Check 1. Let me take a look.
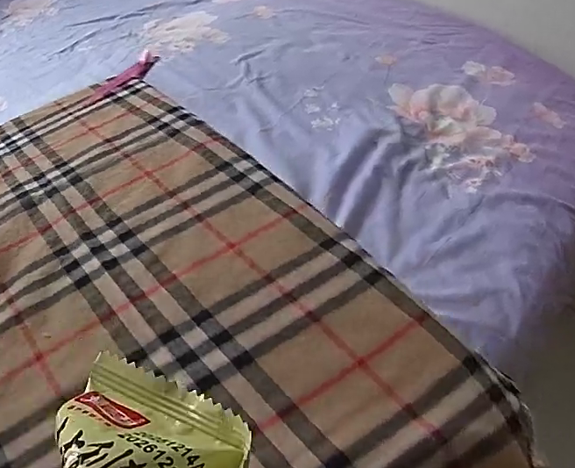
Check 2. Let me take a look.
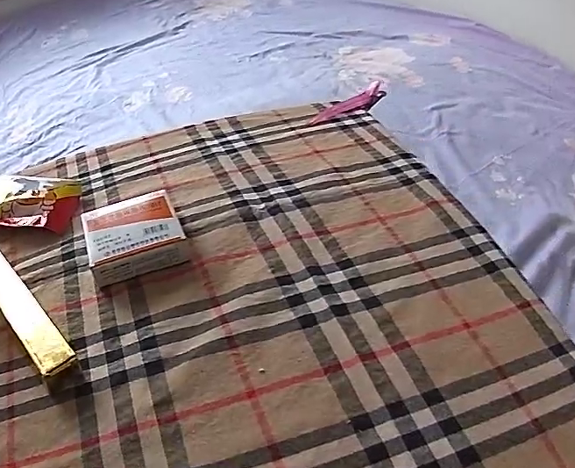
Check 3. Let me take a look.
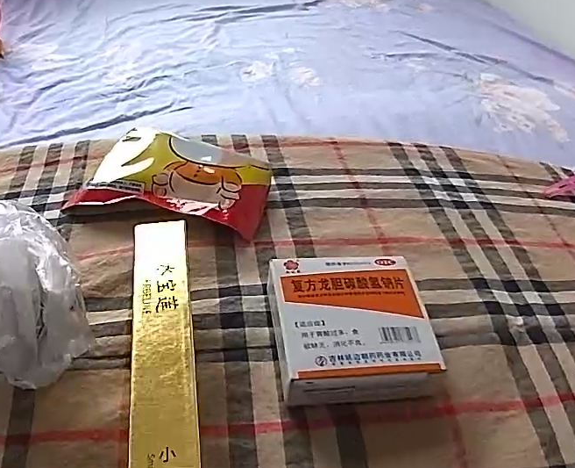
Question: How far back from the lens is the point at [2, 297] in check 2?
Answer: Estimated at 241 mm.

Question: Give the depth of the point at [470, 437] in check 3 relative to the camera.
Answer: Estimated at 155 mm.

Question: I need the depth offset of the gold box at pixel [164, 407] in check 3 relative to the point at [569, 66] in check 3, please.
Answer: Around -972 mm, I think.

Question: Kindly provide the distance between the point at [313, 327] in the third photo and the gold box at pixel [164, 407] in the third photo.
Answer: approx 57 mm

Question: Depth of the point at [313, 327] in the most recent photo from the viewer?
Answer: It's roughly 163 mm from the lens.

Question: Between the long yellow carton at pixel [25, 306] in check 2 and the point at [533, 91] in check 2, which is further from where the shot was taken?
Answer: The point at [533, 91] in check 2, it's more distant.

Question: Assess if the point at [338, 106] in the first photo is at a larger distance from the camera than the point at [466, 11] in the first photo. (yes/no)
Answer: no

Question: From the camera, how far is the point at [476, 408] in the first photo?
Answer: Depth: 185 mm.

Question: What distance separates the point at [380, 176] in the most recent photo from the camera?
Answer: Close to 274 mm.

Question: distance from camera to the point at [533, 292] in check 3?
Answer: Close to 214 mm.

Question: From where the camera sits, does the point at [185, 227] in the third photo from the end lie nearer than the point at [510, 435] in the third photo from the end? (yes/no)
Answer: no

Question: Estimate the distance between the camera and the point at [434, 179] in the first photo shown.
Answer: I'd say 713 mm.

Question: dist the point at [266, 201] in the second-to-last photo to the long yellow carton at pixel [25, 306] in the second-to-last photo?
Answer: The distance is about 147 mm.

